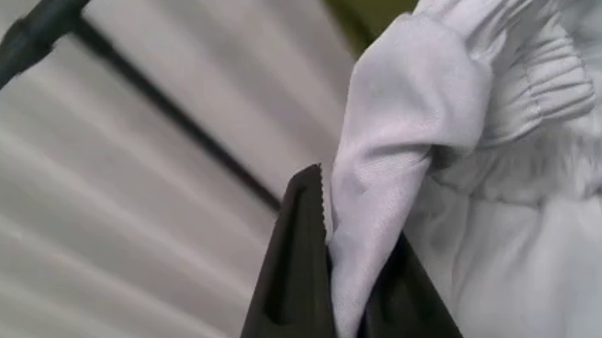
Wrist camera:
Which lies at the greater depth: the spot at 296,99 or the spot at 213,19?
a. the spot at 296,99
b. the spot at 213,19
a.
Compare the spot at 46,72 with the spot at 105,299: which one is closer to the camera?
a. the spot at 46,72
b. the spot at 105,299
a.
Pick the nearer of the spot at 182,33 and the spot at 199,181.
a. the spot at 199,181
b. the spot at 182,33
b.
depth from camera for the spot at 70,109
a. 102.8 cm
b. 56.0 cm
a.
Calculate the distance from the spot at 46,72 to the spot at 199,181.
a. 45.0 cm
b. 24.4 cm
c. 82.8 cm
a.
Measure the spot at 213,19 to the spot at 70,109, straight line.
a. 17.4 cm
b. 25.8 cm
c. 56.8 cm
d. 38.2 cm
d.
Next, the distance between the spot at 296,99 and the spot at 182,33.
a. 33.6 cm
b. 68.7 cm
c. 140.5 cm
a.
